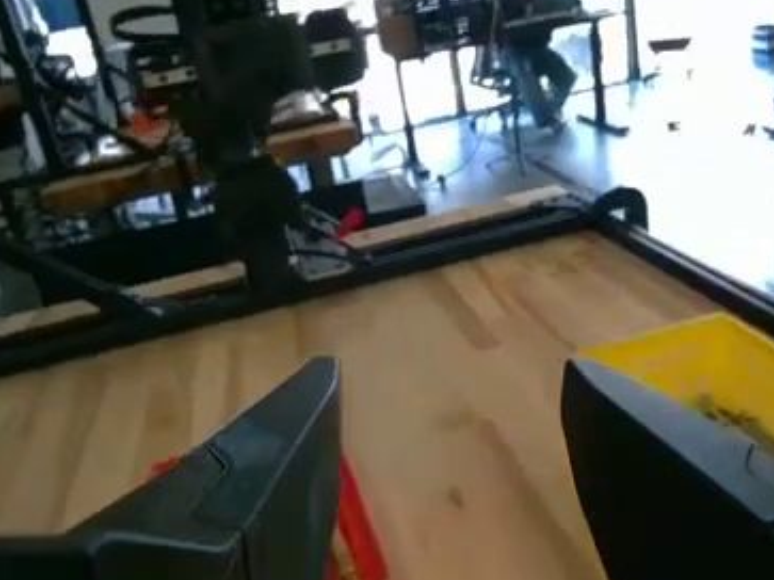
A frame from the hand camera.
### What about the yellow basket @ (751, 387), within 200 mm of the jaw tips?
no

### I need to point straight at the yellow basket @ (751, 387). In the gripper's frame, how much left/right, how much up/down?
right by 213 mm; down by 165 mm

